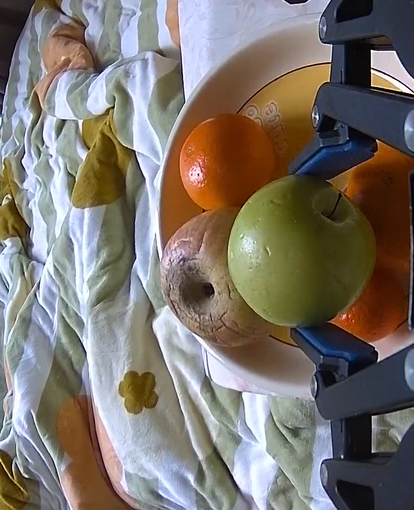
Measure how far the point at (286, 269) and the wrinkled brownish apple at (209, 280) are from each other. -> I'd say 7.2 centimetres.
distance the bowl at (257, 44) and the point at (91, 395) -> 64.0 centimetres
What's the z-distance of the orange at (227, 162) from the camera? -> I'd estimate 20.4 centimetres.
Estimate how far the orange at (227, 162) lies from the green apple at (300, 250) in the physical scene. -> About 10.0 centimetres apart.
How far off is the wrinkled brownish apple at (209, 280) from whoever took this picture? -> Looks like 18.7 centimetres.
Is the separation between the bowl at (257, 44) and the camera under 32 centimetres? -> yes
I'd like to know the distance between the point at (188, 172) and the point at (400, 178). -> They're about 11.6 centimetres apart.
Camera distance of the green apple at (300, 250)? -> The camera is 11.6 centimetres from the green apple at (300, 250).
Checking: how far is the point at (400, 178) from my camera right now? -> 13.5 centimetres from the camera.
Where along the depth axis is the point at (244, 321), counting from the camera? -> Roughly 18.2 centimetres from the viewpoint.
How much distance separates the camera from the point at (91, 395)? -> Around 67.2 centimetres.
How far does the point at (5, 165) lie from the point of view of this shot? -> About 94.8 centimetres.
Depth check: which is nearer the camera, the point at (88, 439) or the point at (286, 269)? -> The closer one is the point at (286, 269).
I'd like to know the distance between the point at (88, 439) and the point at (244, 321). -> I'd say 59.0 centimetres.
